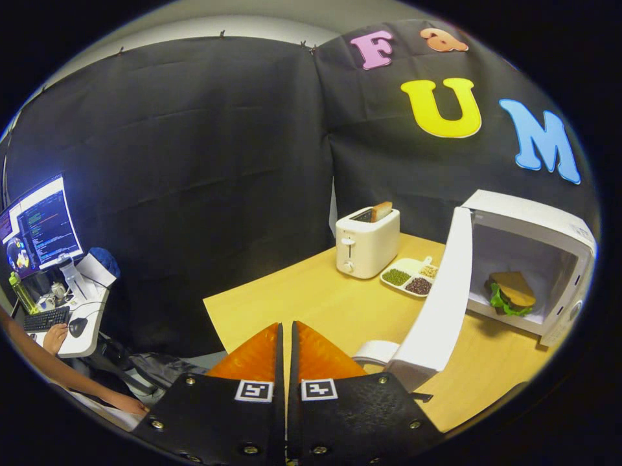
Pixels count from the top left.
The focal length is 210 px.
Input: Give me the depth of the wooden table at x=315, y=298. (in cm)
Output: About 48.1 centimetres.
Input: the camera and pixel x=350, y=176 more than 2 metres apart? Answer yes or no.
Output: No.
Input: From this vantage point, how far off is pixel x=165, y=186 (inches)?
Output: About 24.0 inches.
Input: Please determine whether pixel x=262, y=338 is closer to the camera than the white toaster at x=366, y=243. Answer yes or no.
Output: Yes.
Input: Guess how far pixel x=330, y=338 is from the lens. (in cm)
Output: About 34.7 centimetres.
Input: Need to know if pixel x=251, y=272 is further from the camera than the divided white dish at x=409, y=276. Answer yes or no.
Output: Yes.
